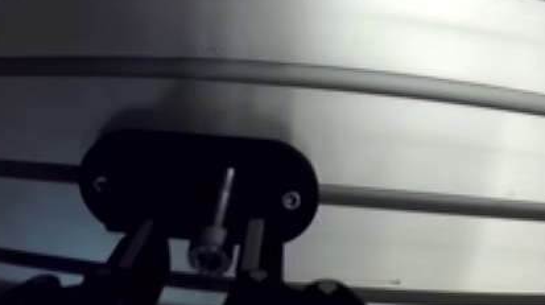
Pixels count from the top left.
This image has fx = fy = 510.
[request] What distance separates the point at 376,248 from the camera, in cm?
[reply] From where the picture was taken, the point at 376,248 is about 22.3cm away.
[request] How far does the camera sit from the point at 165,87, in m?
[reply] Measured from the camera, the point at 165,87 is 0.206m away.
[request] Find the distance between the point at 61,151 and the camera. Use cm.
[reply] Measured from the camera, the point at 61,151 is 21.8cm away.
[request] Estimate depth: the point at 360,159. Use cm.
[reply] The camera sees the point at 360,159 at a depth of 21.0cm.
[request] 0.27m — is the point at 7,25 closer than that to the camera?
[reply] Yes
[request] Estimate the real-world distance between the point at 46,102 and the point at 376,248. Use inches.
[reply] The direct distance between the point at 46,102 and the point at 376,248 works out to 6.4in.
